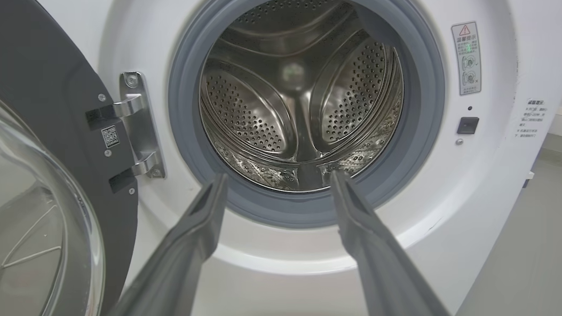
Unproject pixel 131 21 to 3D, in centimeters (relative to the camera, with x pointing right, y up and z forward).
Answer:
(-16.4, 15.0, 28.8)

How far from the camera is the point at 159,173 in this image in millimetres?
370

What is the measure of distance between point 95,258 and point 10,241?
7.3 centimetres

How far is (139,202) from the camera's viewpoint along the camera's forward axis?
0.378 metres

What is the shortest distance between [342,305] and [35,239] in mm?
457

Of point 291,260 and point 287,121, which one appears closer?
point 291,260

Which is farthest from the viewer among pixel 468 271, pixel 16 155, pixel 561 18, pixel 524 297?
pixel 524 297

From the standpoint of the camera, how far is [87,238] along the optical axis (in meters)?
0.193

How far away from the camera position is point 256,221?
1.353 feet

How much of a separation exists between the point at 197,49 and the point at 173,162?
157mm

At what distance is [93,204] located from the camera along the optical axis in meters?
0.272

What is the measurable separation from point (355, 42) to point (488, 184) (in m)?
0.463

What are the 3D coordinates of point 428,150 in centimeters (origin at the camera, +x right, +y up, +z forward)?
(19.8, 1.0, 35.0)

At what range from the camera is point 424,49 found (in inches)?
11.48

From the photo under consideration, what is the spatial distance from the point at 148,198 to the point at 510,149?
0.496 metres

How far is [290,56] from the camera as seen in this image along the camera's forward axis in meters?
0.664

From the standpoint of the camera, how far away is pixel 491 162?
334 millimetres

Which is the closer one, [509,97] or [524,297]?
[509,97]

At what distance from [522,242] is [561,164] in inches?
30.71

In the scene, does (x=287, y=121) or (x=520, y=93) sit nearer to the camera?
(x=520, y=93)

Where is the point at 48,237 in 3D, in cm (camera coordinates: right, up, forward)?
(-20.3, -7.0, 22.2)

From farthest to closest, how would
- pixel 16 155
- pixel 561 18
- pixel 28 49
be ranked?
pixel 561 18 > pixel 28 49 > pixel 16 155

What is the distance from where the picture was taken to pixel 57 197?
194mm
